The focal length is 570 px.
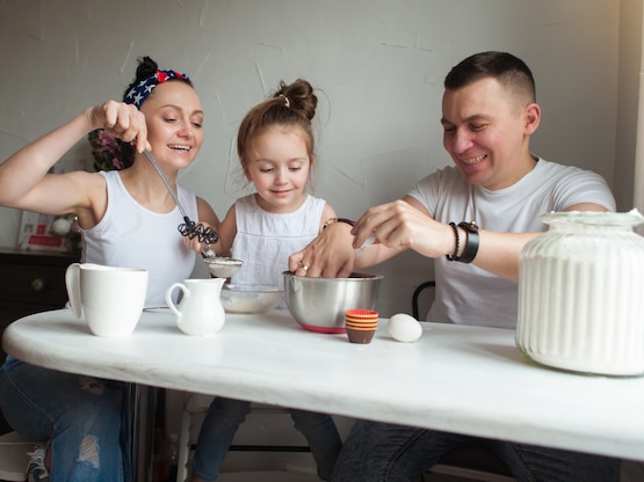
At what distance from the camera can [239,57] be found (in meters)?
2.09

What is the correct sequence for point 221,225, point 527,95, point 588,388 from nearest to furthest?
point 588,388 < point 527,95 < point 221,225

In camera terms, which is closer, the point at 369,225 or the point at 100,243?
the point at 369,225

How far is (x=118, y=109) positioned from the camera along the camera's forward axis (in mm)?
1183

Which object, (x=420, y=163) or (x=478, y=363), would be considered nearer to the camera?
(x=478, y=363)

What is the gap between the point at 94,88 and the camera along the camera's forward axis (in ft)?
7.66

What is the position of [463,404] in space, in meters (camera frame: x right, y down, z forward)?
(0.16, 0.18, 0.63)

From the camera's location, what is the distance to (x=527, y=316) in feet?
2.70

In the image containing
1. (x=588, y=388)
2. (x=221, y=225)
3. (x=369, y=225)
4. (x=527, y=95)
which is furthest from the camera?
(x=221, y=225)

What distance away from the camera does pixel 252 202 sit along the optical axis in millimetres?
1760

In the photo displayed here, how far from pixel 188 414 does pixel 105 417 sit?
0.56m

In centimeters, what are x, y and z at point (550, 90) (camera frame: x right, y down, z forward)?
(68, -45, 172)

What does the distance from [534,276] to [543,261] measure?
28 mm

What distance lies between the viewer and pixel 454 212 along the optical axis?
63.3 inches

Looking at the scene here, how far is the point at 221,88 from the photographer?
6.94ft

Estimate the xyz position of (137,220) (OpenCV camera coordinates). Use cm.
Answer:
(-50, -5, 154)

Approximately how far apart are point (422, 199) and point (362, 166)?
14.1 inches

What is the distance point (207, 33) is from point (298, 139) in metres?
0.80

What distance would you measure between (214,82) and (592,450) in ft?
6.11

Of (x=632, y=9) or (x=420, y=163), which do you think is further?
(x=420, y=163)

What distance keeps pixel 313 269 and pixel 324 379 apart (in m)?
0.51

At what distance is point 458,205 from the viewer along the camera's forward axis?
1608mm

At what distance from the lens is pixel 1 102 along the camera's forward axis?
253 centimetres
